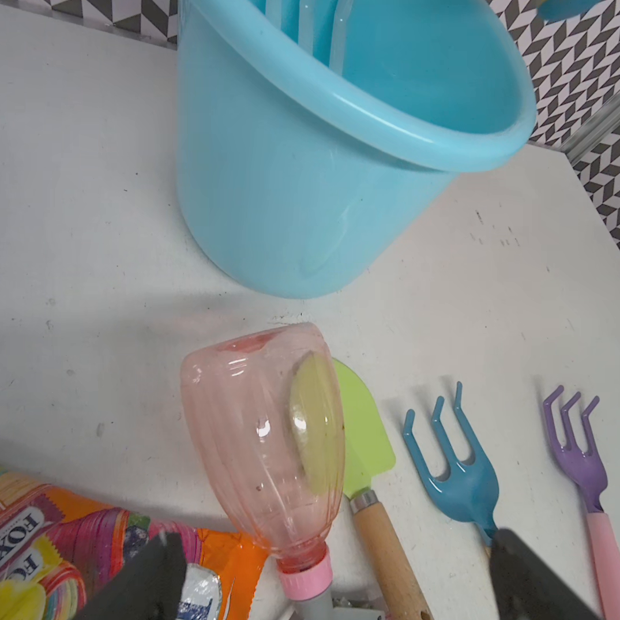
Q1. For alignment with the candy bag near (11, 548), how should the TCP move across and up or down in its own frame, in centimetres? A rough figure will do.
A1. Go 13 centimetres to the left and 8 centimetres down.

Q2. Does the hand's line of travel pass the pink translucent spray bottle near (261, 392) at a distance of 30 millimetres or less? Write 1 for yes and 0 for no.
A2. 0

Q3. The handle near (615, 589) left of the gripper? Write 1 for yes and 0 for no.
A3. 0

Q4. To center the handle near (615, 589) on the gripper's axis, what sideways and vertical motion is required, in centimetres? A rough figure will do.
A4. Aligning the claw with the handle near (615, 589) in the tool frame takes 25 centimetres to the right and 25 centimetres down.

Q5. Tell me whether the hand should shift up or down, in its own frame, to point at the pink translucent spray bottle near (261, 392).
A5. It's down.

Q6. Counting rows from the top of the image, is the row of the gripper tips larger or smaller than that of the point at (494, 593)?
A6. The row number is smaller for the gripper tips.

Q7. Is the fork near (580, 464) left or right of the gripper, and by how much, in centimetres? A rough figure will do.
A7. I'd say 26 centimetres to the right.

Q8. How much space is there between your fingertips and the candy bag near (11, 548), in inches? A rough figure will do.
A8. Distance is 6 inches.

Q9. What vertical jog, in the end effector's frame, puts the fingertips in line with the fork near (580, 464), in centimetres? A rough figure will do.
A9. In the gripper's frame, the vertical correction needed to align with the fork near (580, 464) is 20 centimetres down.

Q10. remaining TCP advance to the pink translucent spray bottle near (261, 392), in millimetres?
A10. Something like 102 millimetres.

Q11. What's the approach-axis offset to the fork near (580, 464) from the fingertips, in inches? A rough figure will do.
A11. That'd be 8 inches.

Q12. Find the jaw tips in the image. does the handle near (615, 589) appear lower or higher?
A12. The handle near (615, 589) is lower in the image.

